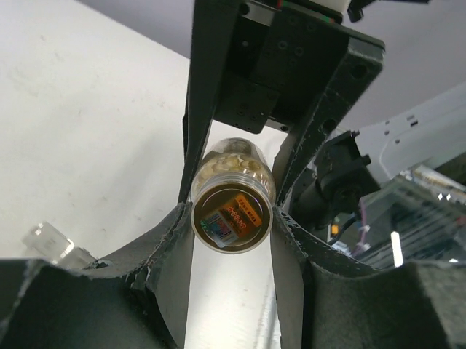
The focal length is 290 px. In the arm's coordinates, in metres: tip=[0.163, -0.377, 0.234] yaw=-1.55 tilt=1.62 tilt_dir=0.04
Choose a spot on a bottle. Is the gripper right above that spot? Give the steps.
Bottle: pixel (234, 185)
Spot straight below the gripper: (233, 211)
Gap right in the image ≈ -0.007 m
Gap up in the image ≈ -0.001 m
Image right, in the arm's axes = (cos(yaw), sin(yaw)) = (cos(-1.55), sin(-1.55)) = (0.021, -1.000)
Image up, in the arm's axes = (-sin(yaw), cos(yaw)) = (1.000, 0.021)
Move = gap right × image right + gap up × image up = -0.007 × (0.021, -1.000) + (-0.001) × (1.000, 0.021) = (-0.001, 0.007) m
New position = tip + move = (0.163, -0.377) + (-0.001, 0.007) = (0.162, -0.370) m
Distance to move = √((-0.001)² + 0.007²) = 0.007 m
Lined up (within 0.02 m)? 0.007 < 0.02, so yes
